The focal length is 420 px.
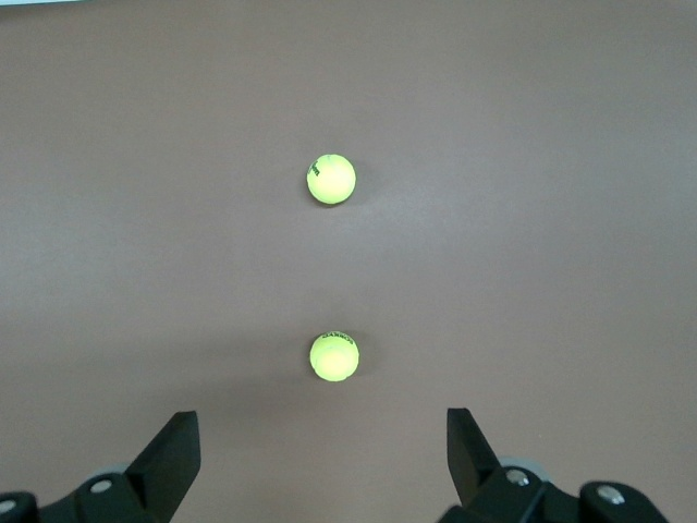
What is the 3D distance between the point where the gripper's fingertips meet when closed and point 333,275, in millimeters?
458

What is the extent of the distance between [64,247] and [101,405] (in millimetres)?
238

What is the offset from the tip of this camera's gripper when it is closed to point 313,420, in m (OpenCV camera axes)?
(-0.045, 0.172, 0.459)

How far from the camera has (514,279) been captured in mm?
625

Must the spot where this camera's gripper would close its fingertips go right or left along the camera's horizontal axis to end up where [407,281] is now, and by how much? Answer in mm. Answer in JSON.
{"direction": "right", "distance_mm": 95}

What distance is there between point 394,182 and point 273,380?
1.121 feet

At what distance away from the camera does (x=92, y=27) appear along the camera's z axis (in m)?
0.608

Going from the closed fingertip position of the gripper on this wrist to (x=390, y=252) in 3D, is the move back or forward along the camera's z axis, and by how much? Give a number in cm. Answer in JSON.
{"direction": "forward", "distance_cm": 45.7}

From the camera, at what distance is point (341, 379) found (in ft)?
2.036

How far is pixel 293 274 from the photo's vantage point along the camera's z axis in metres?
0.619

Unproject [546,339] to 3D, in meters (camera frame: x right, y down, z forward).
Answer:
(0.292, 0.114, 0.627)

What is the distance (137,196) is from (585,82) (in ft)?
2.242

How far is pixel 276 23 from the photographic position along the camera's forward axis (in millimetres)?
613

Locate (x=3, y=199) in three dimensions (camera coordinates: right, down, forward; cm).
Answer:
(-50.6, -9.2, 60.9)

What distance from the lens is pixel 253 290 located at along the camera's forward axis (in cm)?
61.8

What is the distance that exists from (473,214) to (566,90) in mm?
232

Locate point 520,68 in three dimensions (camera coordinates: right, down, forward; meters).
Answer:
(0.251, -0.290, 0.621)

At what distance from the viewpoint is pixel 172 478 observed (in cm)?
12.7

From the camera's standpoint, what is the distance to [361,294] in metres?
0.621

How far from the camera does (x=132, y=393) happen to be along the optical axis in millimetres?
616

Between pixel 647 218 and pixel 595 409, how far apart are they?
29.8 cm

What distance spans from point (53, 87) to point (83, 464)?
0.555 meters
